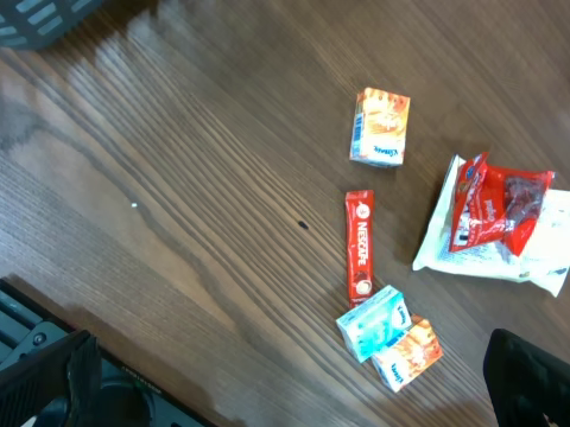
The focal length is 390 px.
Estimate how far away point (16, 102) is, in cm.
32.8
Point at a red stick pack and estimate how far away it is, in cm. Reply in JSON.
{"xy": [359, 199], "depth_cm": 41.5}
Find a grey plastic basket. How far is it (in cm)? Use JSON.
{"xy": [19, 24], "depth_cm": 26.5}
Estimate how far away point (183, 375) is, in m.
0.378
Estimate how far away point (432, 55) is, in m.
0.447
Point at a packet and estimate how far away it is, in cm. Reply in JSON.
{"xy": [380, 122], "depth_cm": 39.9}
